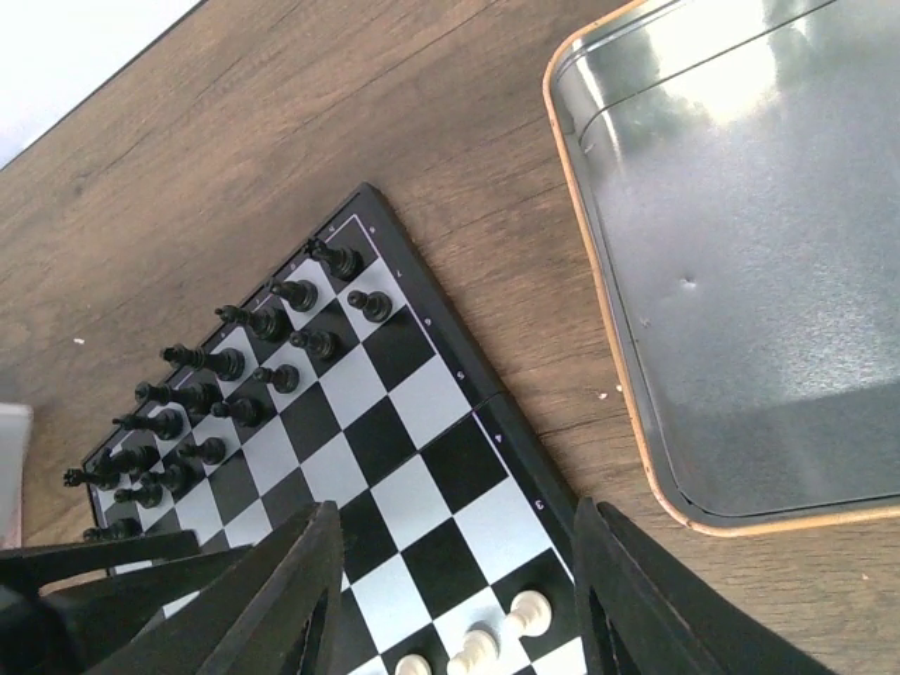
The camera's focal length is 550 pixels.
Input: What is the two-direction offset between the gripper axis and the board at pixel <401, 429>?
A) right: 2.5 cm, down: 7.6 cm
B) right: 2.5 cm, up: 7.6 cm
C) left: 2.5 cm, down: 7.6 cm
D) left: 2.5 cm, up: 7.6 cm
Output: C)
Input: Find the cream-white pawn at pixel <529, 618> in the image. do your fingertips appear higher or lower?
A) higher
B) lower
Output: A)
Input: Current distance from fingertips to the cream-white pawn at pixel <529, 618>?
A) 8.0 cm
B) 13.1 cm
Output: B)
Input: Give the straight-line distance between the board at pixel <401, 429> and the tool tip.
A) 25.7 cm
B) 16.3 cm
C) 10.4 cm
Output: B)
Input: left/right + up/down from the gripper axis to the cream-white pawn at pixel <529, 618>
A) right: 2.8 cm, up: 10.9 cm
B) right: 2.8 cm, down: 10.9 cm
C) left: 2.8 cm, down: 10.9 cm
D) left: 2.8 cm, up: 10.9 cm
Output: B)
